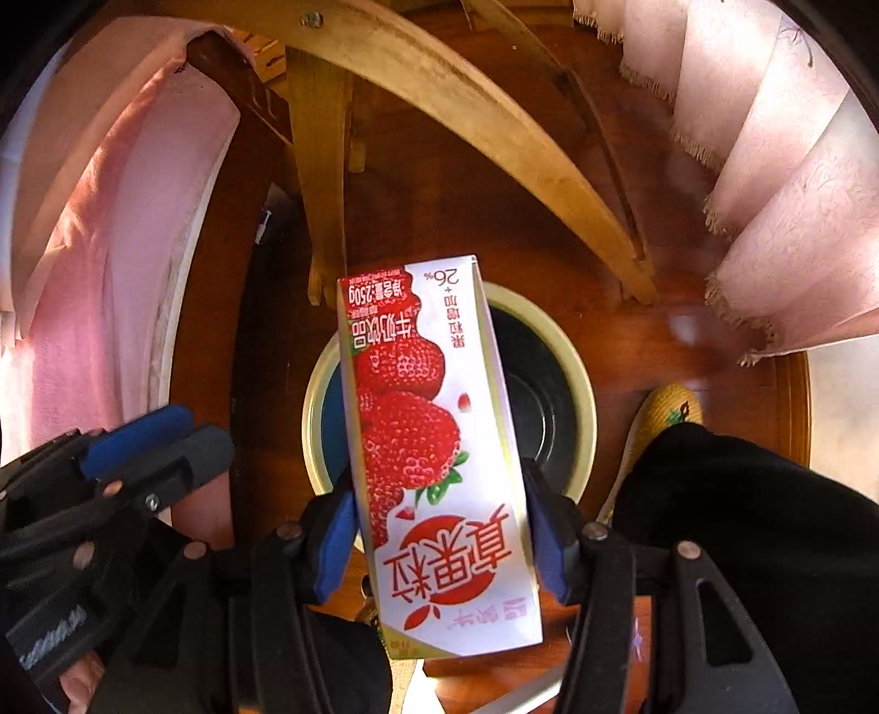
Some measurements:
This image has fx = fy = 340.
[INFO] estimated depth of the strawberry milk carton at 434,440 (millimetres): 97
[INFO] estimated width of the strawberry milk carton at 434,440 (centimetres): 5
